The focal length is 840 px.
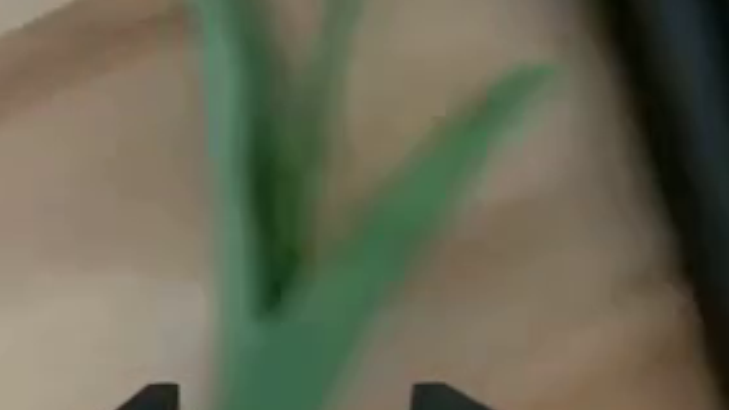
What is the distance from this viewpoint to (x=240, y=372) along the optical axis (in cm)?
15.0

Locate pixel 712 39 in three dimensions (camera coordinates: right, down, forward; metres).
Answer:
(0.051, -0.024, 0.136)

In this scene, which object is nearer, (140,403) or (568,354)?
(140,403)

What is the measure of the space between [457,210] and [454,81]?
0.071ft

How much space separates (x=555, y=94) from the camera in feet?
0.480

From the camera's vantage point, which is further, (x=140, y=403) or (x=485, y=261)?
(x=485, y=261)

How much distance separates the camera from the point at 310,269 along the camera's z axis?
14.8 centimetres

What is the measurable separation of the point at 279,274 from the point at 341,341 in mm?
17

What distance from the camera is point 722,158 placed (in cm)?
14.0

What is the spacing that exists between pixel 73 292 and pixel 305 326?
0.042 m

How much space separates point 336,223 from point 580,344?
50 millimetres

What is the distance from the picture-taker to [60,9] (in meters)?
0.135

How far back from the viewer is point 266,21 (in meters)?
0.139

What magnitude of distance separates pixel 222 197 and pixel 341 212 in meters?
0.021

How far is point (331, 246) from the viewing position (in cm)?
14.8

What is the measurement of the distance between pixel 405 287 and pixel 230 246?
0.105 feet

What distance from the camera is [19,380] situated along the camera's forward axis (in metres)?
0.148

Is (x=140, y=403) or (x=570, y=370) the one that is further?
(x=570, y=370)

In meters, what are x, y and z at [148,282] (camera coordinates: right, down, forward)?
(-0.039, 0.014, 0.146)

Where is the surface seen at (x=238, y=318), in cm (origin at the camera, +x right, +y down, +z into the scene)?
(-2.3, 2.0, 14.8)

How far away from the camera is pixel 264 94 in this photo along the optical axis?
14.1cm
